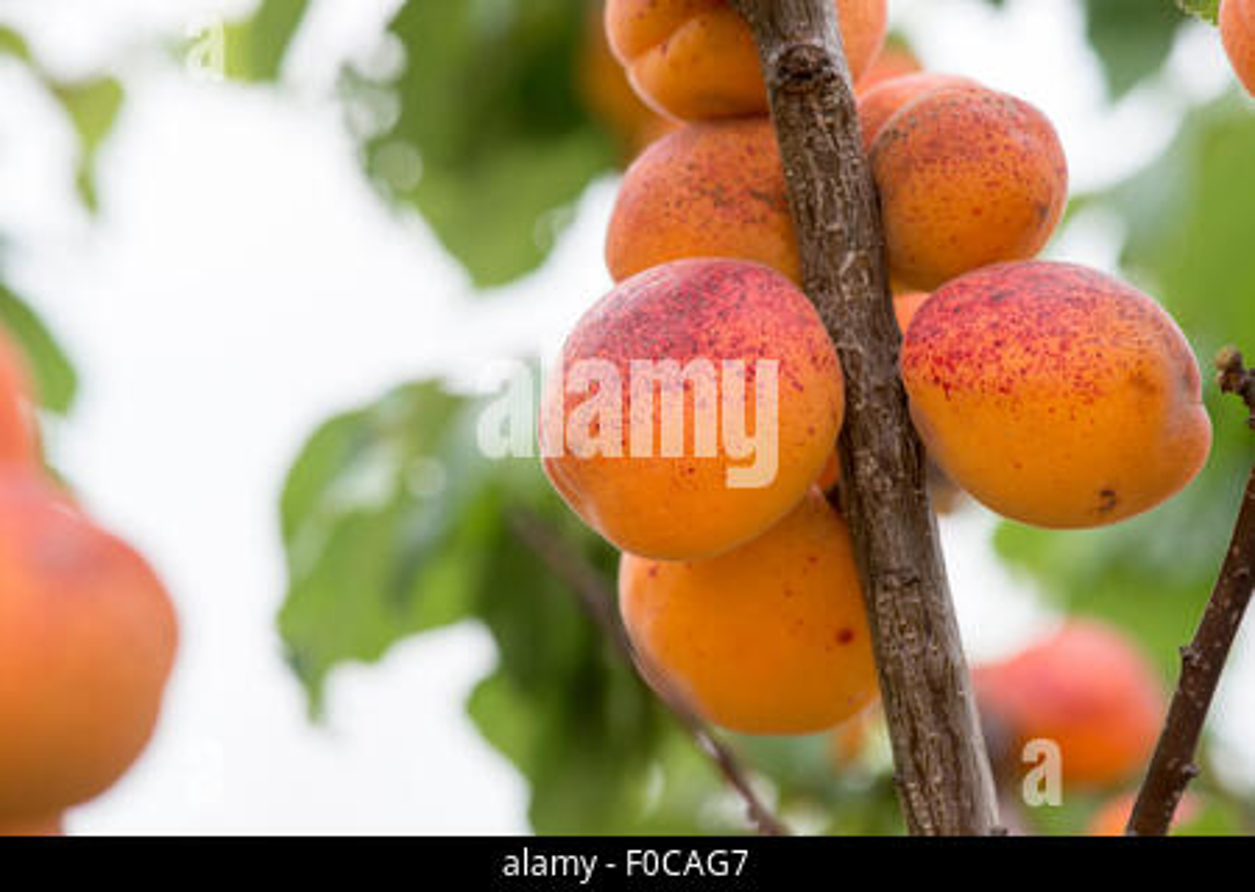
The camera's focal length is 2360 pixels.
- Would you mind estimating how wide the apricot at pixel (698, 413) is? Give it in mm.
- 45 mm
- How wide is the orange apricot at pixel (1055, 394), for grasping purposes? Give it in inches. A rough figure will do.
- 2 in
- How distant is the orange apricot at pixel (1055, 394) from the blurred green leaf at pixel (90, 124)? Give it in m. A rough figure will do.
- 0.39 m
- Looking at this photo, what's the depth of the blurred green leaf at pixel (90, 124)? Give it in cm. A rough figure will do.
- 66 cm
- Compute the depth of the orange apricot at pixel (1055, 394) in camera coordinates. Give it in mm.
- 340 mm
